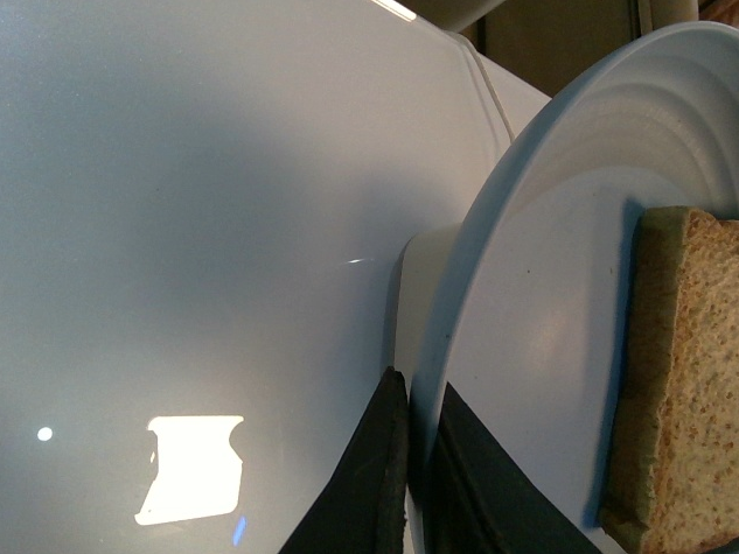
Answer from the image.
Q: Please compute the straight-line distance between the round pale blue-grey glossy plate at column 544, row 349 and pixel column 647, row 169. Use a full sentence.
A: The straight-line distance between the round pale blue-grey glossy plate at column 544, row 349 and pixel column 647, row 169 is 71 mm.
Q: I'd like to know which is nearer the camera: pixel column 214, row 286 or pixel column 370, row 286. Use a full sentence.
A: Of pixel column 214, row 286 and pixel column 370, row 286, the camera is closer to pixel column 214, row 286.
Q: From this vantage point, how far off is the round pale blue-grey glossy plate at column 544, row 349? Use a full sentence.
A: The round pale blue-grey glossy plate at column 544, row 349 sits 131 mm from the camera.
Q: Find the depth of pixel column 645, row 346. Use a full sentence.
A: From the lens, pixel column 645, row 346 is about 151 mm away.
